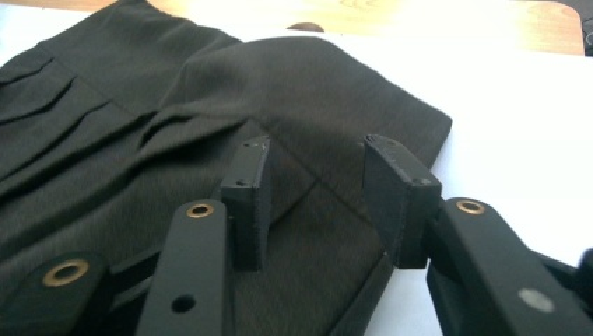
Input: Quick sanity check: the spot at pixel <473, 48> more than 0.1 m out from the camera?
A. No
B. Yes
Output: B
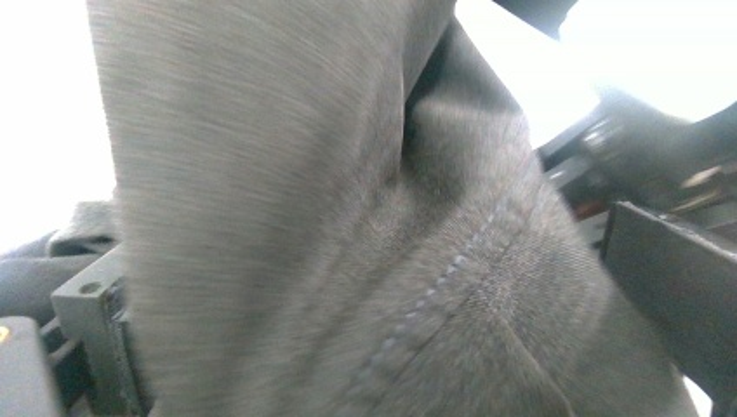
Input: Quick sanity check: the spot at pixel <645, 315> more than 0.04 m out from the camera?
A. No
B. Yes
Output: B
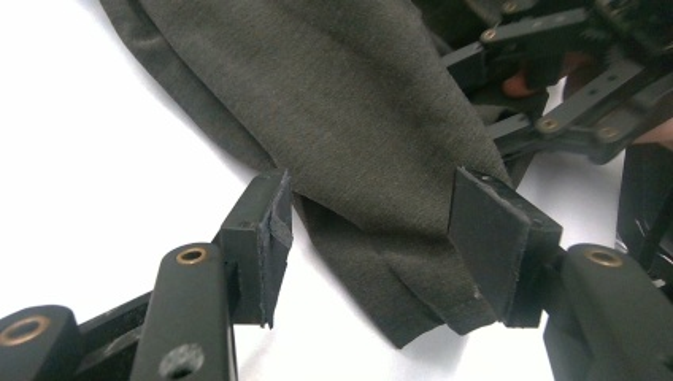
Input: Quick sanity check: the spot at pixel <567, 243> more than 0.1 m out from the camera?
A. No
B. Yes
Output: B
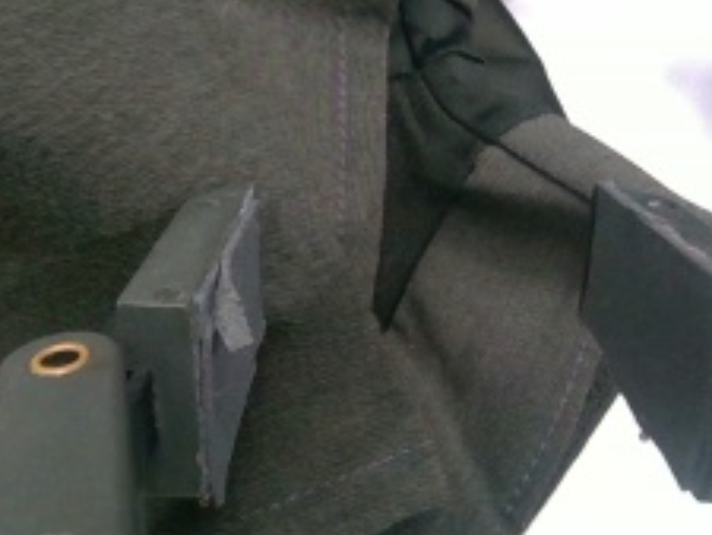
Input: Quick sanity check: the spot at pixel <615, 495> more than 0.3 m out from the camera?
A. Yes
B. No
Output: B
